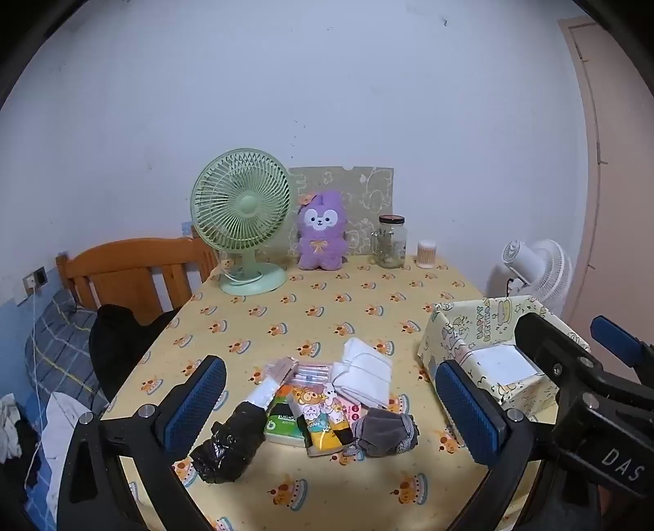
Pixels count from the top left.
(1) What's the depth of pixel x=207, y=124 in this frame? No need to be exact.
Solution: 58 cm
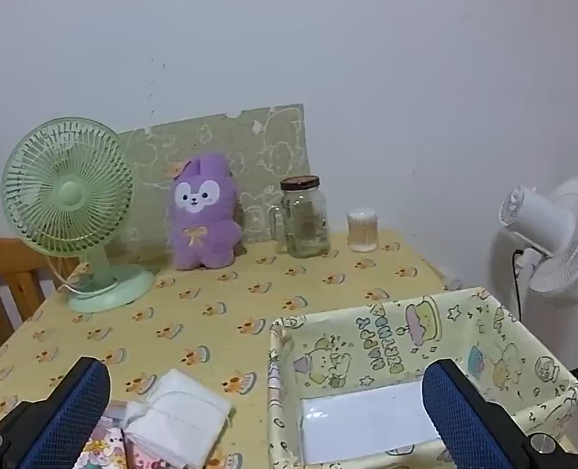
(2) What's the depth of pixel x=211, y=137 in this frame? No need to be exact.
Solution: 73 cm
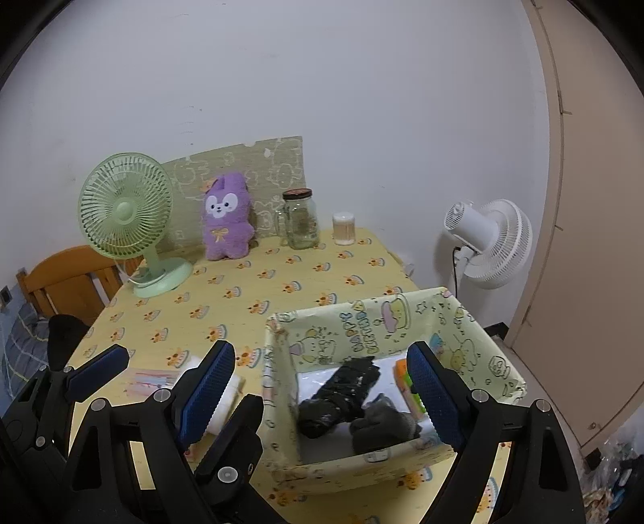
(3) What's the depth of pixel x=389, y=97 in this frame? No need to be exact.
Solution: 54 cm
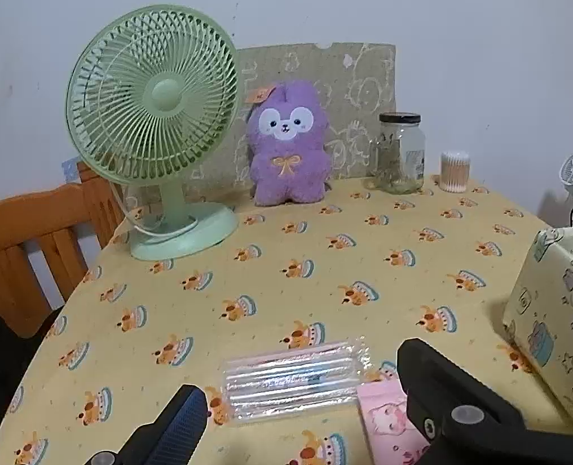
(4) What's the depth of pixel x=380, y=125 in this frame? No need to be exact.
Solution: 57 cm
